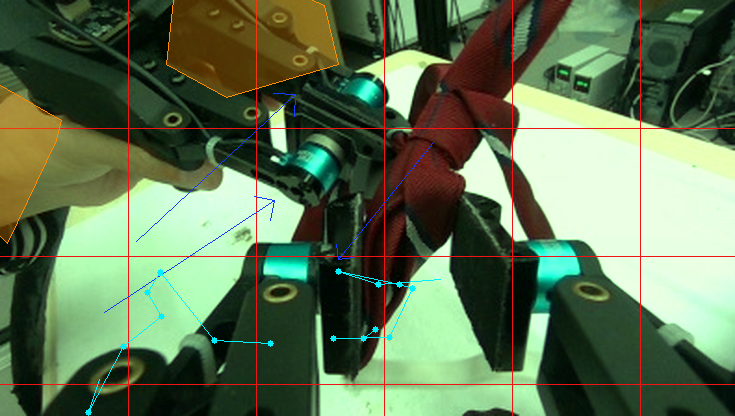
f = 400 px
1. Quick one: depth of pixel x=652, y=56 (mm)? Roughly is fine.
1277 mm.
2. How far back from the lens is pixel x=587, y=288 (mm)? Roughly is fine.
70 mm.
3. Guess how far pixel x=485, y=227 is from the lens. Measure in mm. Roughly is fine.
84 mm.
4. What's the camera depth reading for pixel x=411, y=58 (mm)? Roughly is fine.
665 mm.
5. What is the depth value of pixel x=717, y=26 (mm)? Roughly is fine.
1225 mm.
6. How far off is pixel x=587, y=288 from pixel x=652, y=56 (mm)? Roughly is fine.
1568 mm.
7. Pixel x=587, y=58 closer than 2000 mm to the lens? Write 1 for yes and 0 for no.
1
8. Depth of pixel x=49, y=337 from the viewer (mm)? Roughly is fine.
331 mm.
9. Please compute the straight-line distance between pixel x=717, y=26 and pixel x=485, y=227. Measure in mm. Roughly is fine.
1642 mm.
